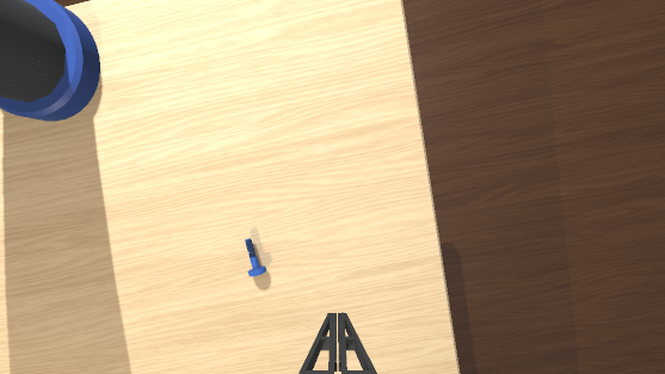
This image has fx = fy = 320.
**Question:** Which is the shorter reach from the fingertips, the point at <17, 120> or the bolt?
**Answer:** The bolt is closer.

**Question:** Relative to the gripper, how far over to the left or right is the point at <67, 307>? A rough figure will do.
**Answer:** I'd say 0.24 meters to the left.

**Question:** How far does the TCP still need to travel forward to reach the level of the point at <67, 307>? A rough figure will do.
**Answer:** Approximately 0.11 meters.

